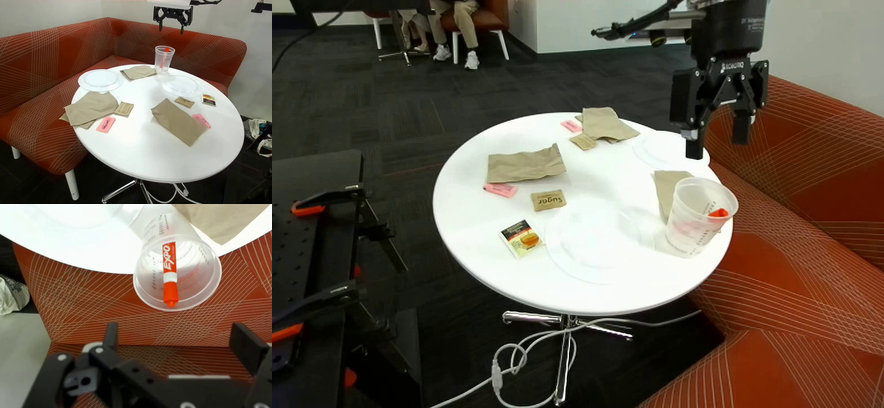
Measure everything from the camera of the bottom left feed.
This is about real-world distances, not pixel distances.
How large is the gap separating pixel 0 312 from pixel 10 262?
293mm

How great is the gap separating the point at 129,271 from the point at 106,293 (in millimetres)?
371

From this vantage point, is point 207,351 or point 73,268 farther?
point 207,351

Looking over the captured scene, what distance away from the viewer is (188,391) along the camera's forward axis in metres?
0.084

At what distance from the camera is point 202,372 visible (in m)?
0.808

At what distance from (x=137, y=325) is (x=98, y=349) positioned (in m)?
0.705

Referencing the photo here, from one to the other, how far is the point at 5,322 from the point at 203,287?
1.266 metres

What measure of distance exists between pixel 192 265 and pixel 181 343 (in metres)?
0.671

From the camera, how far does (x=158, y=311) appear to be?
767 millimetres

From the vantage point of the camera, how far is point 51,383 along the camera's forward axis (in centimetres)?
8.9

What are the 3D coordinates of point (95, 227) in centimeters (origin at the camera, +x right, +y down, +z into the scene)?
(-5.8, -11.1, 29.3)

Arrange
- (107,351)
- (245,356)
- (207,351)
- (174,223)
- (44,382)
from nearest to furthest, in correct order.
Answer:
(44,382)
(107,351)
(245,356)
(174,223)
(207,351)

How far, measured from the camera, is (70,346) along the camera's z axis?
35.14 inches

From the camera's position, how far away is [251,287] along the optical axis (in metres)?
0.708

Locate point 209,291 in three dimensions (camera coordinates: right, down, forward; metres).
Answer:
(0.084, -0.016, 0.237)

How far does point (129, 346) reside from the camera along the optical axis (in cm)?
89.6

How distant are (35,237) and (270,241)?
24.19 inches

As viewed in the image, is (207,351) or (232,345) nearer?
(232,345)

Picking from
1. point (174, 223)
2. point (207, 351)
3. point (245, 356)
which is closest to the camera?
point (245, 356)

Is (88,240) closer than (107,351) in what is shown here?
No

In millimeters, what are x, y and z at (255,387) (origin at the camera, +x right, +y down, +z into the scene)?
(45, 31, 79)

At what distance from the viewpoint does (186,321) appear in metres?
0.808

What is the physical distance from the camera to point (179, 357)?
85.5cm
